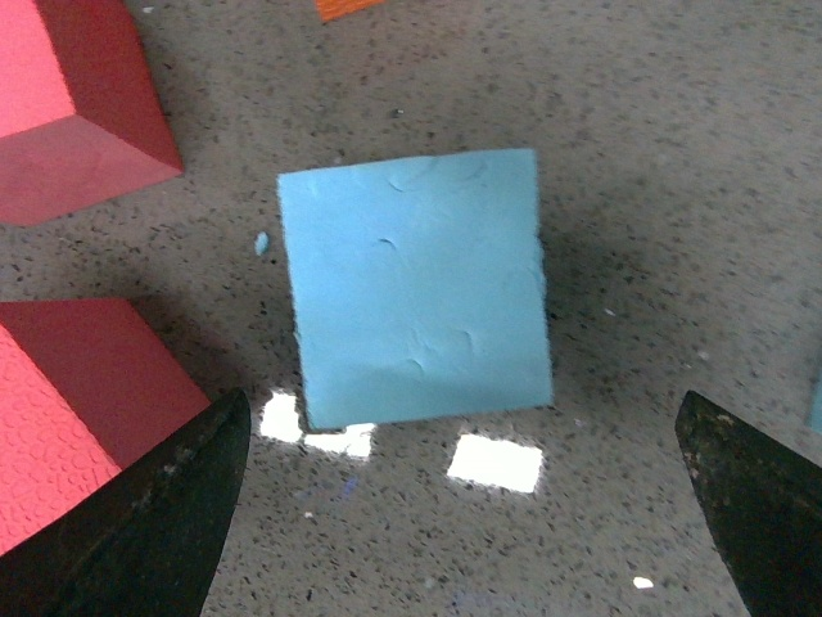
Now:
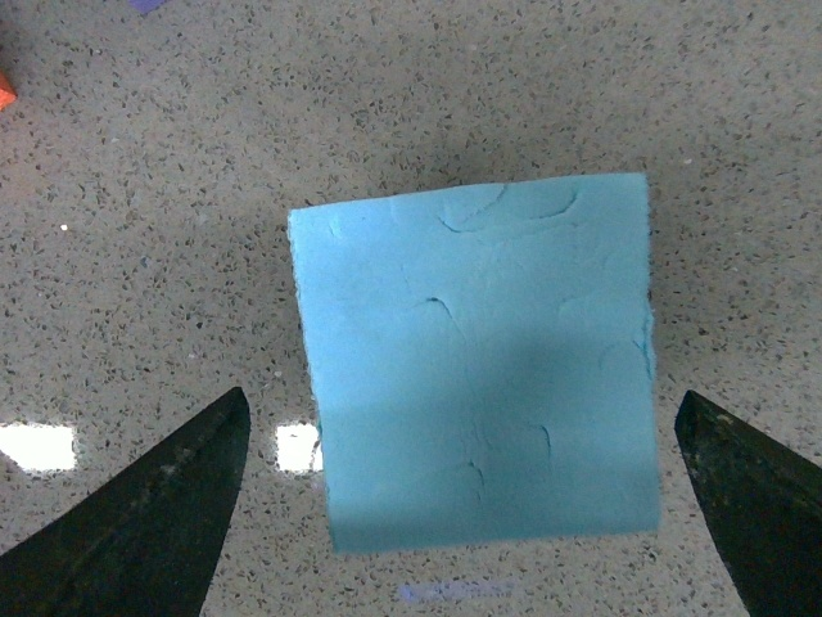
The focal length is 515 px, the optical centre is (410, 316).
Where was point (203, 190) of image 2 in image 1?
[676, 129]
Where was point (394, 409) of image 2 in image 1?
moved
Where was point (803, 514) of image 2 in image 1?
on the gripper
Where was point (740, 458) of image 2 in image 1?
on the gripper
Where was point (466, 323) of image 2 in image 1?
moved
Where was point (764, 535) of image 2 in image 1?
on the gripper
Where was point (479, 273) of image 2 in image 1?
moved
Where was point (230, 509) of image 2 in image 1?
on the gripper
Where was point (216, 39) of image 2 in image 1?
out of view
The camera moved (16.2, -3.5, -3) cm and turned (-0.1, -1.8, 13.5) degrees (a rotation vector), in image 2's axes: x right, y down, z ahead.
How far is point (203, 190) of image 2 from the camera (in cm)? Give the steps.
Match in image 1: (676, 129)
Lens distortion: small
Corrected for the turn = (676, 129) rotated by (0.1, 1.8, -13.5) degrees = (645, 65)
Shift in x = 645 - 203 = 442 px
Pixels from centre = 645 - 410 = 235 px
Depth = (focal length * move right - pixels from centre * move ahead) / shift = (515 * 16.2 - 235 * (-3)) / 442 = (8343 - (-705)) / 442 = 9048 / 442 = 20.5 cm
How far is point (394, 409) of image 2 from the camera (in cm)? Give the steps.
Match in image 1: it moved, so can't triangulate
Depth ≈ 8.4 cm
